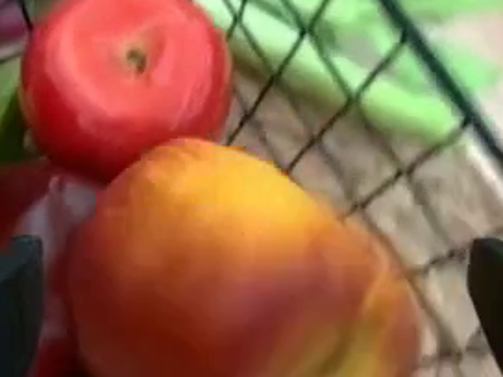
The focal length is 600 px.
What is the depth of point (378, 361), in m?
0.130
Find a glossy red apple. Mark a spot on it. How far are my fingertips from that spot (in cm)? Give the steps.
Where the fingertips would meet: pixel (269, 258), depth ≈ 10.9 cm
Glossy red apple: pixel (126, 71), depth ≈ 21.3 cm
Forward = object depth - fingertip depth = 21.3 - 10.9 = 10.4 cm
Right of the fingertips ≈ -4.0 cm
Down from the fingertips ≈ -4.9 cm
Total distance = sqrt(forward^2 + right^2 + down^2) = sqrt(10.4^2 + (-4.0)^2 + (-4.9)^2) = 12.2 cm
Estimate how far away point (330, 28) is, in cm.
30.3
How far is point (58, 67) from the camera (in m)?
0.210
